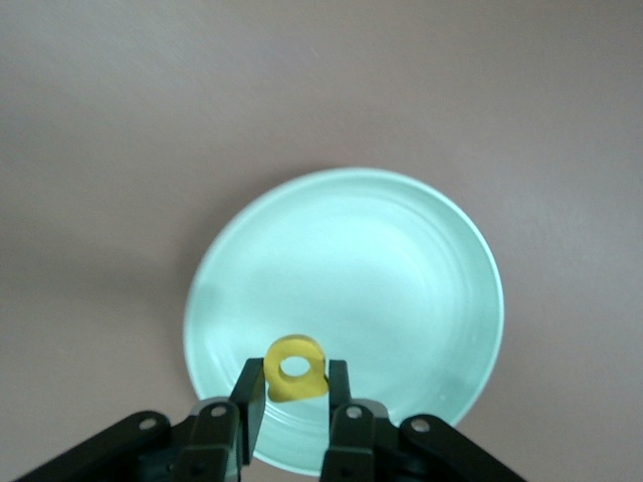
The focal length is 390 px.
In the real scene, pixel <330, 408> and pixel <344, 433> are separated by 2.1 centimeters, point to point.
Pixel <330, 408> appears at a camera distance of 12.8 centimeters.
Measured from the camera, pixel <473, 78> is 24.6 centimeters away.
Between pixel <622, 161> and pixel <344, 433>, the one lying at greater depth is pixel <622, 161>.
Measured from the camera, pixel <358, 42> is 23.2 centimeters away.
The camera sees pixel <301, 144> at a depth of 23.7 centimeters.
